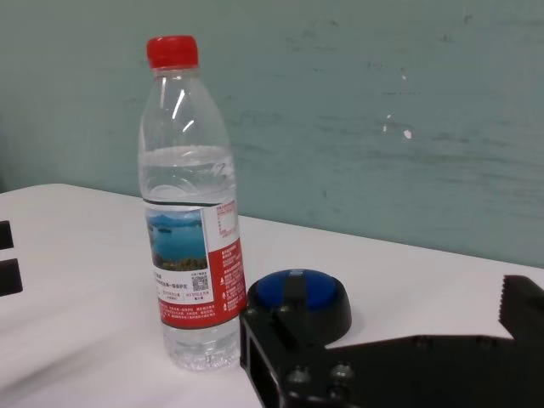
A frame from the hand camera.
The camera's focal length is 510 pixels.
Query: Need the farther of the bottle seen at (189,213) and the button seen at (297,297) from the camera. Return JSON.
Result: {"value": "bottle"}
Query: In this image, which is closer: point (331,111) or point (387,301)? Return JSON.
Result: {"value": "point (387,301)"}
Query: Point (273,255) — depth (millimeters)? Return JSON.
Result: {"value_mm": 570}
